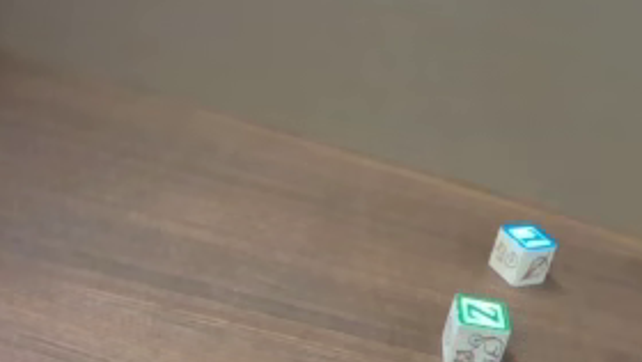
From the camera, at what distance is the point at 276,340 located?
1.296ft

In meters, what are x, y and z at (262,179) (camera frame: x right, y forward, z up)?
(-0.040, 0.565, 0.000)

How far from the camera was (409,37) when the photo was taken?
59.8cm

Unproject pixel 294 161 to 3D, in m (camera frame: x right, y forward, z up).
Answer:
(-0.018, 0.605, 0.014)

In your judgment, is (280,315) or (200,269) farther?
(200,269)

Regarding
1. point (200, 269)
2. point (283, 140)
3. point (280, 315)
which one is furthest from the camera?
point (283, 140)

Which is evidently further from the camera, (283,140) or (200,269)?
(283,140)

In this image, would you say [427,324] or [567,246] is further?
[567,246]

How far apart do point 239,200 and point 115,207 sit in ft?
0.261

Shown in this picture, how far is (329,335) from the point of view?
0.404 m

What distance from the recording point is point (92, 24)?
2.217 feet

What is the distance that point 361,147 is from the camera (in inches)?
25.29

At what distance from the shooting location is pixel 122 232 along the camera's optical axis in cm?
46.8

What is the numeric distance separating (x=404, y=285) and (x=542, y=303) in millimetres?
93

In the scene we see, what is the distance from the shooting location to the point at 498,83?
0.588 meters

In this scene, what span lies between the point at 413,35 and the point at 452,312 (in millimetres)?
272

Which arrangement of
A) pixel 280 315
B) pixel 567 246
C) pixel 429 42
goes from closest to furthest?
pixel 280 315, pixel 567 246, pixel 429 42

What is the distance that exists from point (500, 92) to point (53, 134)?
0.332 metres

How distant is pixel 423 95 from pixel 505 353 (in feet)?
0.851

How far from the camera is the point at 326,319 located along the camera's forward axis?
1.368 feet

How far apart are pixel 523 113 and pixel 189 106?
0.925 feet

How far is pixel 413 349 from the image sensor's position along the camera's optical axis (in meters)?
0.404

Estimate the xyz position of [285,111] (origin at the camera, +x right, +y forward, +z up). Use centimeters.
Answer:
(-2.7, 65.1, 5.7)
